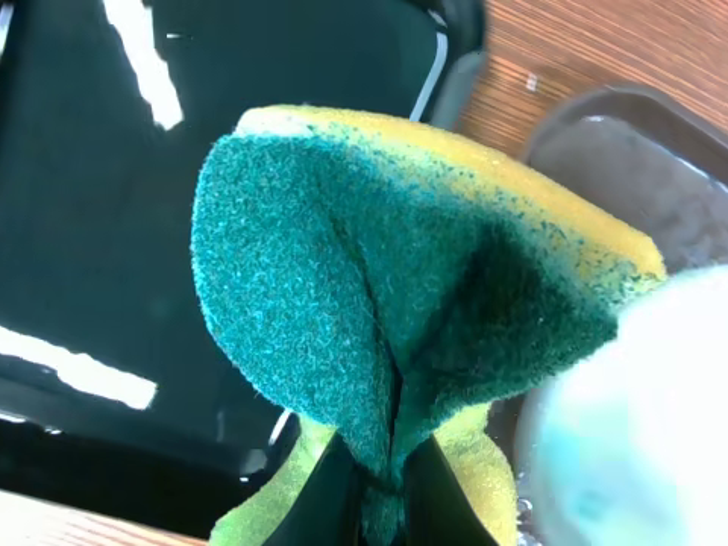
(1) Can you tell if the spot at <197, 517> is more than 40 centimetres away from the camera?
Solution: No
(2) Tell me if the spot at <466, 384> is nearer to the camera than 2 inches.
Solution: No
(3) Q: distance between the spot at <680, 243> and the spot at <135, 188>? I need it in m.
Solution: 0.272 metres
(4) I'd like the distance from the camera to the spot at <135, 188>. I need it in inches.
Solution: 8.9 inches
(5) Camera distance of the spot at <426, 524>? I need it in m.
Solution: 0.060 metres
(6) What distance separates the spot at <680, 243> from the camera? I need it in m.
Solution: 0.252 metres
